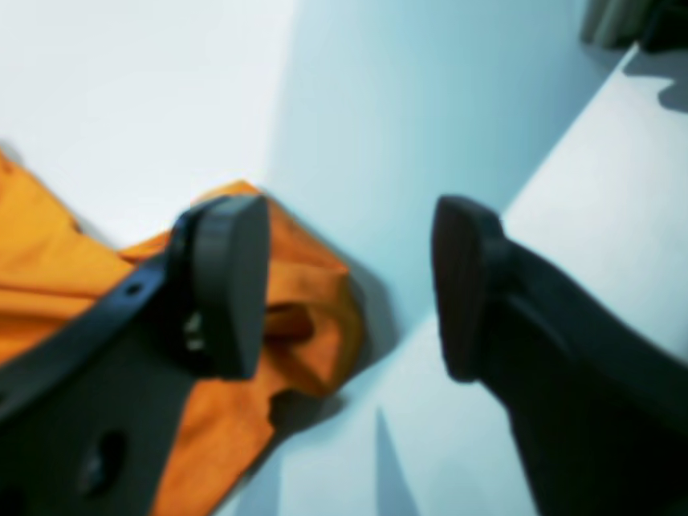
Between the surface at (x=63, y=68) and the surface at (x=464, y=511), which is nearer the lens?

The surface at (x=464, y=511) is closer to the camera.

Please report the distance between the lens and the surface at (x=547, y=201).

Maybe 22.4cm.

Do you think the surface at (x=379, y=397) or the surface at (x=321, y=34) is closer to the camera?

Closer: the surface at (x=379, y=397)

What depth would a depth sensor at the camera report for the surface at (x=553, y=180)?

22.6cm.

